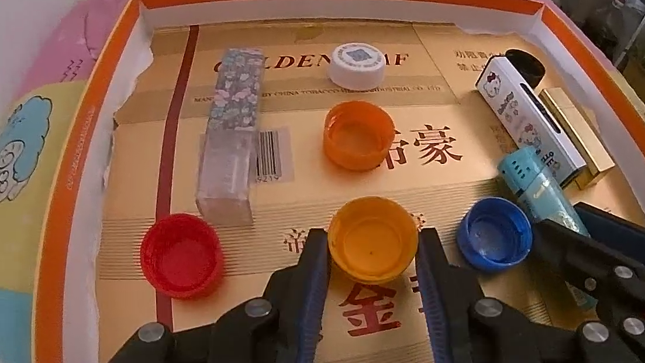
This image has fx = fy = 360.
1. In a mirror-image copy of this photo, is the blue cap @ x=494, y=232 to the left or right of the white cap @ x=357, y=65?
left
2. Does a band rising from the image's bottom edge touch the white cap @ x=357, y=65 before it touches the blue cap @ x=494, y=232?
no
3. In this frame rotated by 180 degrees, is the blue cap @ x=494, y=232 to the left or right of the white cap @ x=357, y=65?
left
